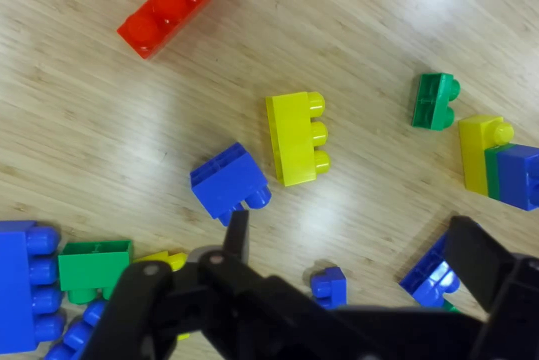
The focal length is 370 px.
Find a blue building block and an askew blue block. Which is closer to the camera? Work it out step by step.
Blue building block: pixel (228, 180), depth ≈ 33.8 cm
Askew blue block: pixel (530, 170), depth ≈ 38.5 cm
Comparison: 33.8 < 38.5
Closer: blue building block
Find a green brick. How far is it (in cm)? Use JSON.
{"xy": [93, 261], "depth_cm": 35.5}
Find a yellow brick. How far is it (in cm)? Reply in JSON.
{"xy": [485, 130], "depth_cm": 42.8}
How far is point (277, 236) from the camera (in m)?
0.434
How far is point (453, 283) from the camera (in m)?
0.485
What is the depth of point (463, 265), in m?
0.146
